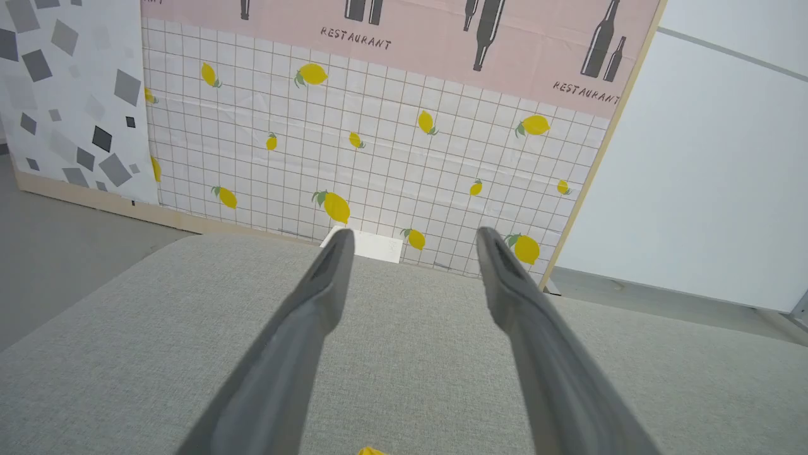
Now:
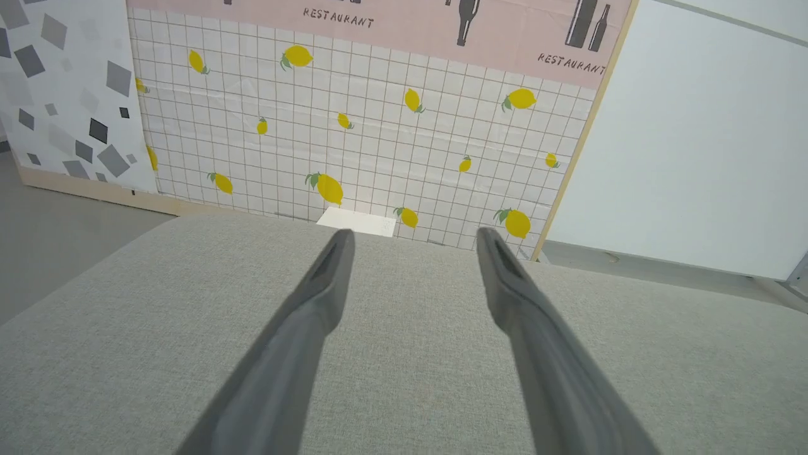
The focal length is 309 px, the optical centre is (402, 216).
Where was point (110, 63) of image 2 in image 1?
[119, 72]
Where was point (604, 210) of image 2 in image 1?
[611, 237]
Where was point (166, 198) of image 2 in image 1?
[167, 210]
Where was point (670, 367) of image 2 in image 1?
[712, 419]
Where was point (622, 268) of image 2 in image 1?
[628, 296]
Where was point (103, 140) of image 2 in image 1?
[106, 149]
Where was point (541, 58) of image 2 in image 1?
[557, 86]
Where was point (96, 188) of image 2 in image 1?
[95, 197]
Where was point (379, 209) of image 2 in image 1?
[386, 230]
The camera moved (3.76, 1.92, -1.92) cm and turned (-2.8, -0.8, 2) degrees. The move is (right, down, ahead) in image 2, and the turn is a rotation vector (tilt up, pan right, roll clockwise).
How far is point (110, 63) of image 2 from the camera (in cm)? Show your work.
Match in image 1: (119, 72)
Lens distortion: too large to triangulate
Estimated depth ~ 84.9 cm
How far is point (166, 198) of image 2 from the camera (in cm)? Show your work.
Match in image 1: (167, 210)
Lens distortion: small
Without the rotation = (167, 210) rotated by (2.8, 0.8, -2) degrees = (173, 203)
Disparity in x = 173 - 166 = 7 px, too small to triangulate
Estimated depth ~ 106.1 cm
